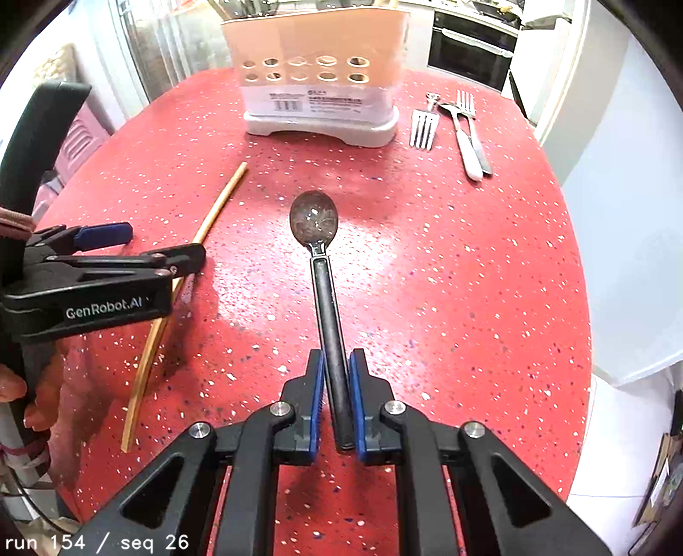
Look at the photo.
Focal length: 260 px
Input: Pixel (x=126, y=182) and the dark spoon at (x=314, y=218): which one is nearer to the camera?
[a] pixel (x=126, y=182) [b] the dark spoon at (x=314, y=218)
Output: b
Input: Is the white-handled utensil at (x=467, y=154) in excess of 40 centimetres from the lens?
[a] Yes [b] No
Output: b
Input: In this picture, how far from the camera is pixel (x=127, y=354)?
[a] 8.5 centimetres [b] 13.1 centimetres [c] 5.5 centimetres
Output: b
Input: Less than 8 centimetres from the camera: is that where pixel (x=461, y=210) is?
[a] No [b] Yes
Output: a
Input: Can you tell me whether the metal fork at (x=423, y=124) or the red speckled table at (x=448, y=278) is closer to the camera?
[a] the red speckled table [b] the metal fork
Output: a
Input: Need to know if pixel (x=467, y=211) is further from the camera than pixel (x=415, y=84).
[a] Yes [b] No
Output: b
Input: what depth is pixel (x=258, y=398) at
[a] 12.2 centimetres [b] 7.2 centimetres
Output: a
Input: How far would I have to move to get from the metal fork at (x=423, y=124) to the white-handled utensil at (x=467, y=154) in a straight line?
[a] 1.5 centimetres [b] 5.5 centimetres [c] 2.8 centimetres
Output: b
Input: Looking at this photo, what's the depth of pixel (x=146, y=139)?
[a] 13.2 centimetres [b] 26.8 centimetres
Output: b
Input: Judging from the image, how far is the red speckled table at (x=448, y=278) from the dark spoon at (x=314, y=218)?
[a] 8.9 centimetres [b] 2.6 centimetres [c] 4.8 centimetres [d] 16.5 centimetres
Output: a
